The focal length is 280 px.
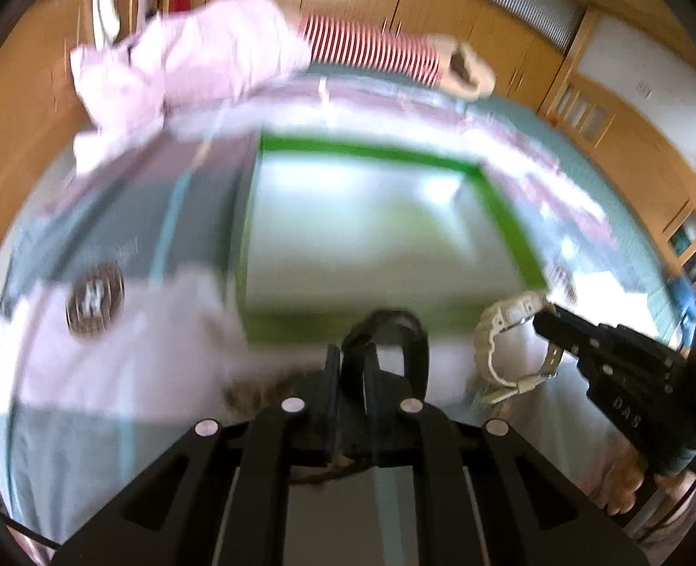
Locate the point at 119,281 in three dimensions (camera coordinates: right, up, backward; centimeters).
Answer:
(-22.2, 0.1, -20.5)

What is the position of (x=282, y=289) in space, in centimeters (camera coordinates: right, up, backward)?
(-5.7, -0.6, -24.2)

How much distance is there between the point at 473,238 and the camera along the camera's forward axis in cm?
33.6

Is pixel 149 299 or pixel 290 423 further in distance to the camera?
pixel 149 299

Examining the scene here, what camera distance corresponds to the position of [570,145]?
977mm

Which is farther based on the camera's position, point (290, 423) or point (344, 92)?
point (344, 92)

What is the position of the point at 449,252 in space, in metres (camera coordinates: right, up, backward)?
(0.119, 0.036, -0.313)

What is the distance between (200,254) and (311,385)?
0.690ft

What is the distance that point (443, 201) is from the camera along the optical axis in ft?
1.20

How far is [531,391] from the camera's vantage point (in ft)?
0.76

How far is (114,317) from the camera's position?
0.613ft

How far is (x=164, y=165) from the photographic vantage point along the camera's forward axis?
0.988ft

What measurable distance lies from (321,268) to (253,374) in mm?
116

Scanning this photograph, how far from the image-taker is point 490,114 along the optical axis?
0.67 meters

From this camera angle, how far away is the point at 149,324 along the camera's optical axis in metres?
0.19

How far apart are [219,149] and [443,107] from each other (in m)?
0.57

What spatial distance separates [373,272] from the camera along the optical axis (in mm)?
274

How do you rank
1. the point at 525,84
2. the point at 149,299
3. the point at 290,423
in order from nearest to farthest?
the point at 290,423 < the point at 149,299 < the point at 525,84

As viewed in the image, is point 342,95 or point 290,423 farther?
point 342,95

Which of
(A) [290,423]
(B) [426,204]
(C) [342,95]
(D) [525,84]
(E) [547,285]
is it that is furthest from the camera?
(D) [525,84]

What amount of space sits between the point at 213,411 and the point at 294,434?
147 mm

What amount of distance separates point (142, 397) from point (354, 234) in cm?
25.6

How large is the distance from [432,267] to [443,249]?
37 mm
